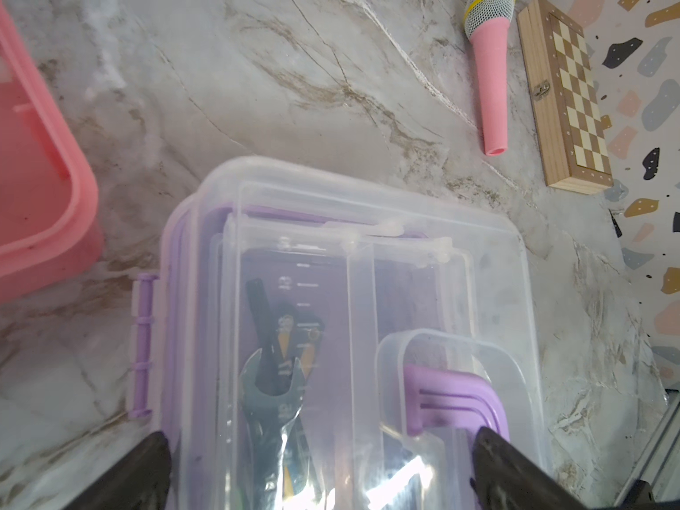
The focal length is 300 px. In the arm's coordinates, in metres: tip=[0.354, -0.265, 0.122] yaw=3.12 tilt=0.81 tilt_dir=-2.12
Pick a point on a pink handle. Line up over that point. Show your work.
Pink handle: at (488, 39)
Spot straight below the gripper: (243, 395)
Gap right in the picture ≈ 0.240 m
Gap up in the picture ≈ 0.334 m
Picture right, in the arm's axes = (cos(yaw), sin(yaw)) = (cos(3.12), sin(3.12)) = (-1.000, 0.022)
Picture up, in the arm's axes = (-sin(yaw), cos(yaw)) = (-0.022, -1.000)
Move = gap right · picture right + gap up · picture up = 0.240 · (-1.000, 0.022) + 0.334 · (-0.022, -1.000) = (-0.247, -0.329) m
New position = tip + move = (0.354, -0.265) + (-0.247, -0.329) = (0.107, -0.594) m
Distance to move = √((-0.247)² + (-0.329)²) = 0.411 m
Lined up to begin with (within 0.02 m)? 0.411 ≥ 0.02, so no
